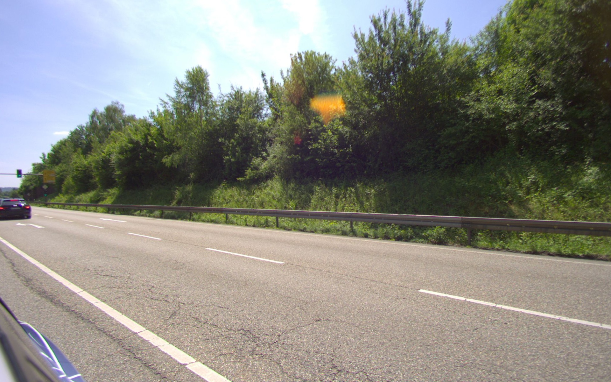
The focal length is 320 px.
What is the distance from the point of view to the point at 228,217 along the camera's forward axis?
57.2 ft

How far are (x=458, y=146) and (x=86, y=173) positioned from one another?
54796 mm

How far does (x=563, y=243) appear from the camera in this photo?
7902 mm

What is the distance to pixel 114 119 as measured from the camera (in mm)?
73379

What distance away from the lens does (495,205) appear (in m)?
10.4

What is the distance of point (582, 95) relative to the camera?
11.0 meters

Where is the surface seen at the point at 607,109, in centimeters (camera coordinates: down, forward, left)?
(-253, 1026, -992)

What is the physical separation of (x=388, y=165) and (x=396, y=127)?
1763 mm

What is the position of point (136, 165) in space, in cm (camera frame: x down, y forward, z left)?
(-233, 3111, 1609)

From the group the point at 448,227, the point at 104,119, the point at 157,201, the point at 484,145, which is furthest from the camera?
the point at 104,119

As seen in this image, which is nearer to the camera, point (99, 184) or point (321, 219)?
point (321, 219)

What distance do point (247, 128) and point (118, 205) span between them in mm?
14662

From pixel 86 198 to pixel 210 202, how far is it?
31970 mm

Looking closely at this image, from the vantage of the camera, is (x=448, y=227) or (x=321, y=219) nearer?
(x=448, y=227)

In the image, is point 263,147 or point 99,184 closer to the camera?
point 263,147

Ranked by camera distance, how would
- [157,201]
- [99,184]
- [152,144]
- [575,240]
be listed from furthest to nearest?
[99,184], [152,144], [157,201], [575,240]

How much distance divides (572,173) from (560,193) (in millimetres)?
1158

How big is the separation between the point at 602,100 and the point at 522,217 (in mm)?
5682

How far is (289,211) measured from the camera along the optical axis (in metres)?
13.8

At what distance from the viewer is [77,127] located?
7082 centimetres

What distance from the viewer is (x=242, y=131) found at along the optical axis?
22.8 meters

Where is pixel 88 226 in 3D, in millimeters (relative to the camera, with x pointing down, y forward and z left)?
(1797, 16264, 10879)

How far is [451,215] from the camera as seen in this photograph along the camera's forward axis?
933 centimetres
